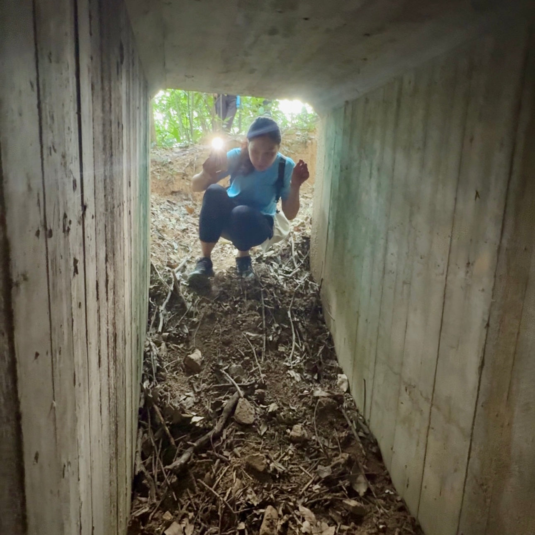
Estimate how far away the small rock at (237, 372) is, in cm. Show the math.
Opposite edges: (237, 364), (237, 381)
Physical size ~ 11.1 cm
Size in the image = 381 - 364 = 17 px
Focal length ~ 430 px
Distance = focal length * physical size / size in the image = 430 * 11.1 / 17 = 280.8 cm
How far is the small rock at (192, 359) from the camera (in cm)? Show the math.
Opposite edges: (195, 349), (195, 373)
Physical size ~ 15.3 cm
Size in the image = 373 - 349 = 24 px
Distance = focal length * physical size / size in the image = 430 * 15.3 / 24 = 274.1 cm
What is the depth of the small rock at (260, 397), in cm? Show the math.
Opposite edges: (260, 388), (260, 403)
Physical size ~ 9.2 cm
Size in the image = 403 - 388 = 15 px
Distance = focal length * physical size / size in the image = 430 * 9.2 / 15 = 263.7 cm
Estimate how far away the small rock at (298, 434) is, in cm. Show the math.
Opposite edges: (298, 424), (298, 443)
Physical size ~ 10.6 cm
Size in the image = 443 - 424 = 19 px
Distance = focal length * physical size / size in the image = 430 * 10.6 / 19 = 239.9 cm
